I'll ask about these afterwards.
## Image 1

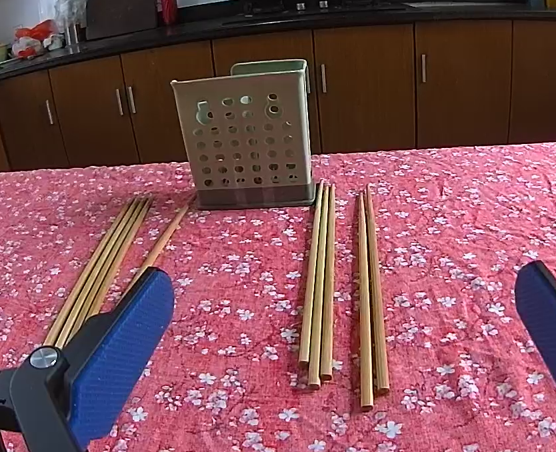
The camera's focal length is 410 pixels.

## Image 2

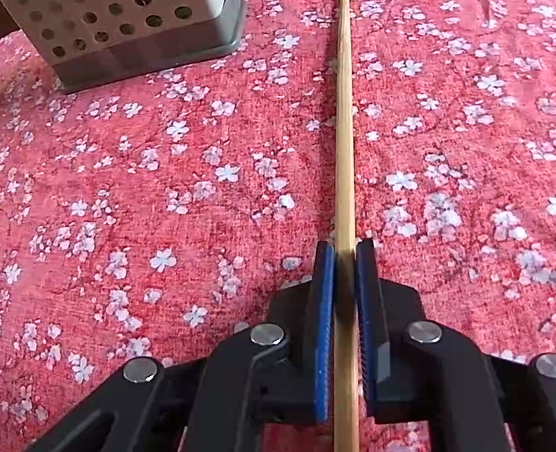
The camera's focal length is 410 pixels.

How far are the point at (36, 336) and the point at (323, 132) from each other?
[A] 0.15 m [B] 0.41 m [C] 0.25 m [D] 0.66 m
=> A
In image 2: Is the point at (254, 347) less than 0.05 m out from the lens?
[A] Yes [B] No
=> B
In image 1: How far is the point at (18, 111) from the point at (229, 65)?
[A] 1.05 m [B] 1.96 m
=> A
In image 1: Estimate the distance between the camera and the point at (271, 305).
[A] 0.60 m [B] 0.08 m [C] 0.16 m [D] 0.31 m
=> D
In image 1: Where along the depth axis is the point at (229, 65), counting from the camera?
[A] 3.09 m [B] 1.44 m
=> B
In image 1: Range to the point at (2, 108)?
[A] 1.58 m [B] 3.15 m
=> A
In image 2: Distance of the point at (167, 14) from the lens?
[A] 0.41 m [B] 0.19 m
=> B
